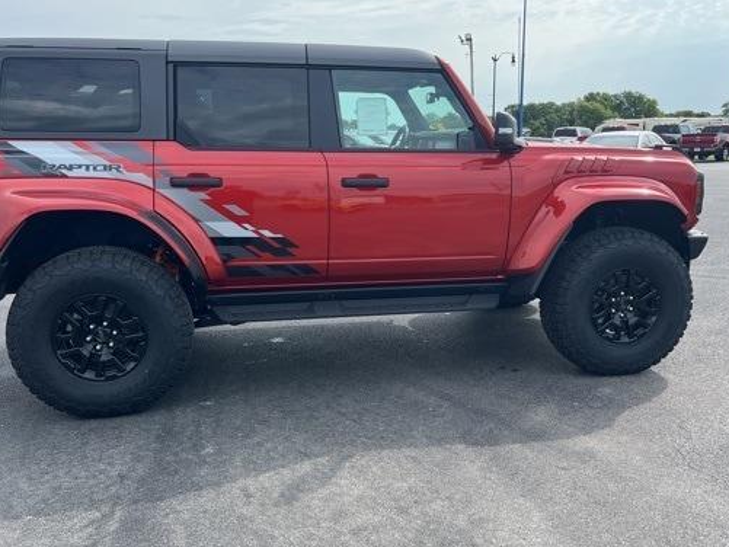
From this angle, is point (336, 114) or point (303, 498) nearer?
point (303, 498)

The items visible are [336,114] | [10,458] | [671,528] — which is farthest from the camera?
[336,114]

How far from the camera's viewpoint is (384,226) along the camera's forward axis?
4.09 m

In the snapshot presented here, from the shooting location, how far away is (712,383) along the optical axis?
4262mm

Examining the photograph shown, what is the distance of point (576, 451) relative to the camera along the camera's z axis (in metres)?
3.36

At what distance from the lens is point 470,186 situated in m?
4.17

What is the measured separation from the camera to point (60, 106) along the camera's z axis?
12.4 ft

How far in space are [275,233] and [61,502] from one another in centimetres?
173

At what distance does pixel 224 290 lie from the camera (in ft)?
13.3

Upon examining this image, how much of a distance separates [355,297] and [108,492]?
1782 millimetres

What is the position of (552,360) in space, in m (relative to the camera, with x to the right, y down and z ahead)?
(1.27, 0.59, 4.76)

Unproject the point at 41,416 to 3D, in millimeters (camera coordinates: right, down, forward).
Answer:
(-1793, 796, 3922)

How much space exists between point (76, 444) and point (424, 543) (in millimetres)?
1917

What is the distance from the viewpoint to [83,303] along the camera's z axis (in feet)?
12.5

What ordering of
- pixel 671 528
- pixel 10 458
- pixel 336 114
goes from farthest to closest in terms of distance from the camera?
pixel 336 114
pixel 10 458
pixel 671 528

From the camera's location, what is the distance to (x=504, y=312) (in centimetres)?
602

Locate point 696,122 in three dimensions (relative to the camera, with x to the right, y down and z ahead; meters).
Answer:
(26.24, -11.90, 55.94)

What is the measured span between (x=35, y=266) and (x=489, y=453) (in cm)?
273

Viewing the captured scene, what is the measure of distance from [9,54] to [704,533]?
12.9 ft

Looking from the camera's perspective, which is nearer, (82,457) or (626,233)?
(82,457)

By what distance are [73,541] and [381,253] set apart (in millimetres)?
2211

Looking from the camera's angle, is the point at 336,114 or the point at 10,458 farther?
the point at 336,114

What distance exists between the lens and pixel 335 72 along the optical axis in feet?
13.5
